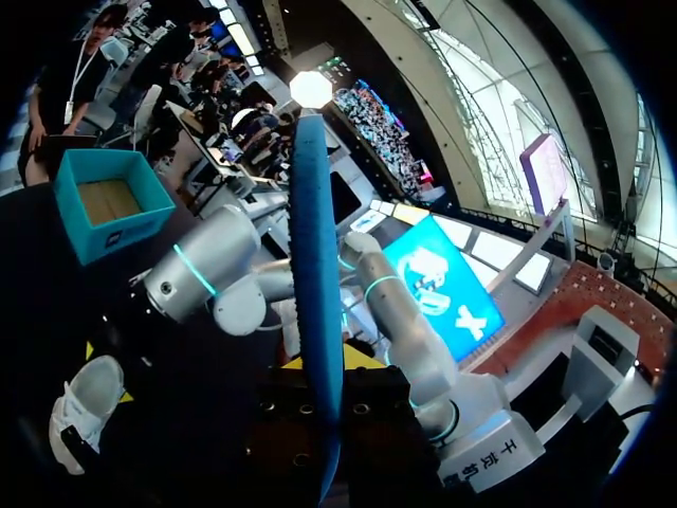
Question: Work out whether point (491, 255) or point (176, 341) is the more distant one. Answer in a sentence.
Answer: Point (491, 255) is farther.

Question: How far away from the viewer does point (276, 187) sit? Answer in a sentence.
Answer: I'd say 371 centimetres.

Question: Looking at this photo, is point (523, 202) or point (268, 347) farther from where the picture was taken? Answer in a sentence.
Answer: I'd go with point (523, 202).

Question: How far does point (249, 223) lie from the point of view of this shot? Tell me briefly.
Answer: Around 31 centimetres.

Question: What depth does the camera see point (271, 216) at? Tell me briefly.
Answer: About 362 centimetres.

